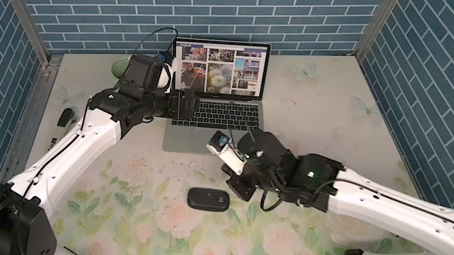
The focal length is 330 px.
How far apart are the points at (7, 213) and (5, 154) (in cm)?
65.7
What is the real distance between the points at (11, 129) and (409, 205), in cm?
104.5
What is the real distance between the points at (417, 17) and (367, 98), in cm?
30.4
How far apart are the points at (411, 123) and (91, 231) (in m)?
0.965
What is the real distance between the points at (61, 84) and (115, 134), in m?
0.697
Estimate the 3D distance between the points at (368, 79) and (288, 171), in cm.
83.1
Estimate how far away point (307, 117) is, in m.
1.060
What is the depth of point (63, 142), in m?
0.502
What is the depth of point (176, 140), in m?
1.005
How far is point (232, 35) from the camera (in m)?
1.193
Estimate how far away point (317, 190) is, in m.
0.512
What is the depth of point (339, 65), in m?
1.234
